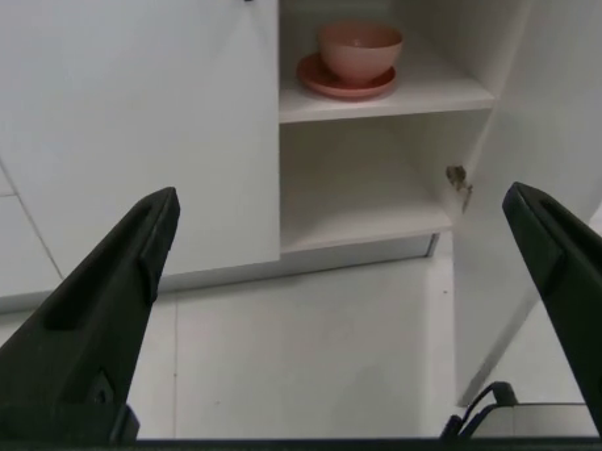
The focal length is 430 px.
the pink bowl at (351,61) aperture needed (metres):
0.12
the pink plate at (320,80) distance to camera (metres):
0.69
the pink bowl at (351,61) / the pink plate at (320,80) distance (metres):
0.06
